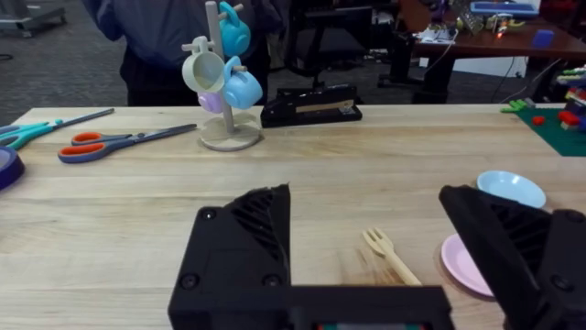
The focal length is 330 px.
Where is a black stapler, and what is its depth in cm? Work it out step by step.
Location: (324, 105)
Edge pixels: (263, 109), (353, 102)
Size in the image = √((353 − 263)² + (109 − 102)²) = 90 px
Real size ≈ 16.3 cm
Distance = focal length × real size / size in the image = 330 × 16.3 / 90 = 59.8 cm
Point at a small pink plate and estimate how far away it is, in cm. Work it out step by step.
Location: (456, 258)
Edge pixels: (446, 240), (475, 291)
Size in the image = √((475 − 446)² + (291 − 240)²) = 59 px
Real size ≈ 5.9 cm
Distance = focal length × real size / size in the image = 330 × 5.9 / 59 = 33.0 cm
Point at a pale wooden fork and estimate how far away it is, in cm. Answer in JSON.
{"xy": [379, 242], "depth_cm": 37.5}
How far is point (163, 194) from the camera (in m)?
0.445
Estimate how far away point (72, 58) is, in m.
3.236
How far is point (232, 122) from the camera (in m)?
0.550
